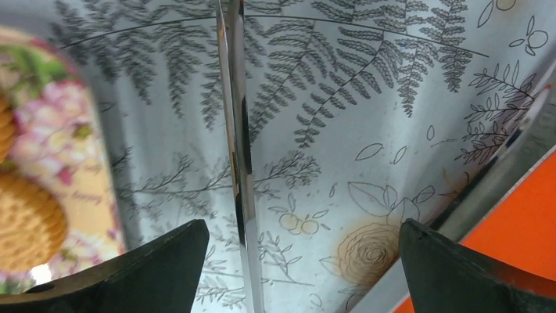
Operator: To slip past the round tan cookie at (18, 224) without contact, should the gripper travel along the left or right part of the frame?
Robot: Right.
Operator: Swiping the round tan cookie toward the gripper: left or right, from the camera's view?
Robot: Right.
